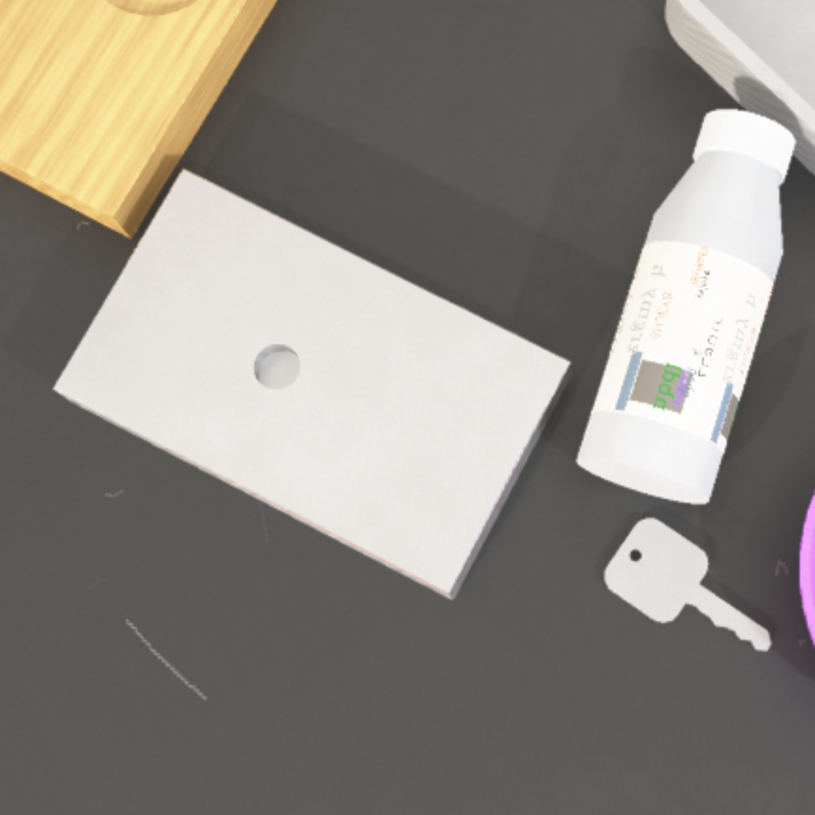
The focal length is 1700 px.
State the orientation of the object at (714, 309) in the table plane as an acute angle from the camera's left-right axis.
71 deg.
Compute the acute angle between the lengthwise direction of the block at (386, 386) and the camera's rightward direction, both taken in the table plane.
28 deg.
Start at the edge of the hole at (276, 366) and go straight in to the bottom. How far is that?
0.4in.
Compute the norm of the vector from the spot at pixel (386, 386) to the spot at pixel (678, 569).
4.2in.
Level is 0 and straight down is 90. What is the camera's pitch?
77 deg.
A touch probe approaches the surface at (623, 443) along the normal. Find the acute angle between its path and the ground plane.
66 deg.
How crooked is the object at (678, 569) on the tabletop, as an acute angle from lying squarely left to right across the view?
36 deg.
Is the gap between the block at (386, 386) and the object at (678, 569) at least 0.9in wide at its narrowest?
Yes.
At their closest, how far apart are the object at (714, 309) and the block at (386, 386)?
0.4in.
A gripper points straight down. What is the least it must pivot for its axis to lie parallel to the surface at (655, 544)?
90 deg.
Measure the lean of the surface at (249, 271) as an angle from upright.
90 deg.
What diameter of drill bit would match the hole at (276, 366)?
0.6in.
